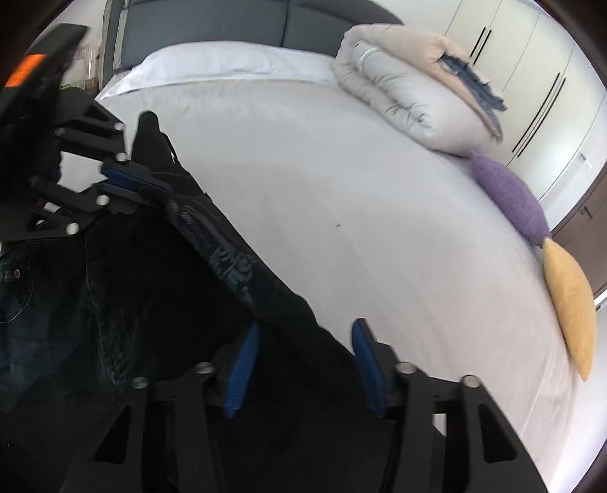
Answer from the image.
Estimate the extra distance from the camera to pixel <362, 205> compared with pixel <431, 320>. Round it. 9cm
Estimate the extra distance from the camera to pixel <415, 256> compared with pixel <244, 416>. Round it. 19cm
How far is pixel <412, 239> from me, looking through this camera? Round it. 34cm
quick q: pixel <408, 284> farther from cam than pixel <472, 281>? no
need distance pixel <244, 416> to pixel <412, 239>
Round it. 33cm
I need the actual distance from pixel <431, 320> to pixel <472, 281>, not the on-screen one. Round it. 15cm
